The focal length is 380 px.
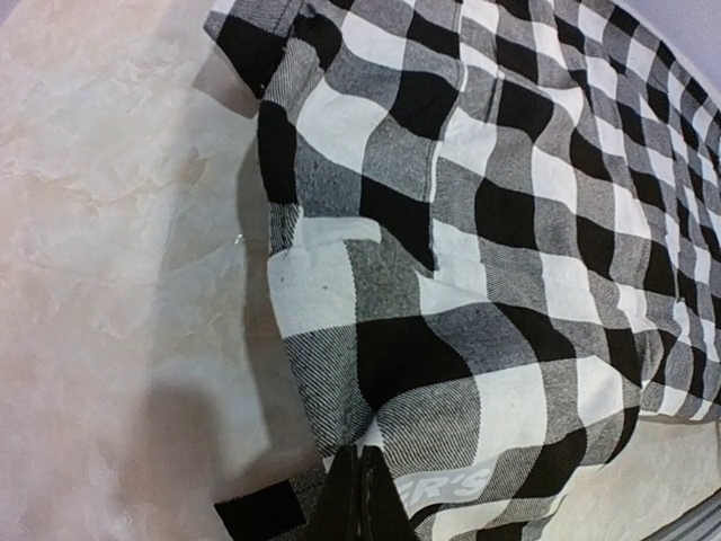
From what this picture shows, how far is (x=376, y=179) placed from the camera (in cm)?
17.5

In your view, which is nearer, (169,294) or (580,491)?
(169,294)

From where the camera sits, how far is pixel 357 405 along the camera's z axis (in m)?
0.120

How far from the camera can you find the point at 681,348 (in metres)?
0.212

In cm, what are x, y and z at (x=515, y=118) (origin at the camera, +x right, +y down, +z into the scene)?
(10.0, -9.3, 21.7)

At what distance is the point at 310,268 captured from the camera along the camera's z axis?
0.424 feet

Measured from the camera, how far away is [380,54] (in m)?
0.191

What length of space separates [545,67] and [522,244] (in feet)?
0.524

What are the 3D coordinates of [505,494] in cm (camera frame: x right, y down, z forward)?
(6.1, 9.5, 13.1)

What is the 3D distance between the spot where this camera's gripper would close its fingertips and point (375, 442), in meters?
0.013

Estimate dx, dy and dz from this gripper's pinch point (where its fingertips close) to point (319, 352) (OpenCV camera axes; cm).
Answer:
(-1.3, -2.4, 2.9)

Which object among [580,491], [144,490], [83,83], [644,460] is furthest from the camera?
[644,460]

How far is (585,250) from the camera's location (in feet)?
0.698

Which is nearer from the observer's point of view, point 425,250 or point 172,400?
point 172,400

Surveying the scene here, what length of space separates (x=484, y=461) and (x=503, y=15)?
30.5 cm

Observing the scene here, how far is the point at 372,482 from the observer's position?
0.239 ft

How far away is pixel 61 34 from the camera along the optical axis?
0.520ft

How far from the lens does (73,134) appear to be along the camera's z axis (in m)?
0.153

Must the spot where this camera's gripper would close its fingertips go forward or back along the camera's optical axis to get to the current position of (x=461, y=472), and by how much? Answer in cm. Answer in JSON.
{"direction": "forward", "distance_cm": 2.4}

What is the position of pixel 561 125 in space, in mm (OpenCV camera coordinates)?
(143, -98, 230)

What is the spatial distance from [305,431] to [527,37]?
0.313 meters

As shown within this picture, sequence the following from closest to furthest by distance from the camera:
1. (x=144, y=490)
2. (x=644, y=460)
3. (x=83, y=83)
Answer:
(x=144, y=490) → (x=83, y=83) → (x=644, y=460)

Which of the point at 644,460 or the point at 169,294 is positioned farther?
the point at 644,460

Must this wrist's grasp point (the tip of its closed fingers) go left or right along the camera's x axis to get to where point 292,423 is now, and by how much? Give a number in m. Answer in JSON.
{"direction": "left", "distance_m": 0.029}

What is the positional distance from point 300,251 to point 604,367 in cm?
15.4

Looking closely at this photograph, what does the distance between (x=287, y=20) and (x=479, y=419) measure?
0.207 m

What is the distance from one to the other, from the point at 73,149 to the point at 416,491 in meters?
0.217
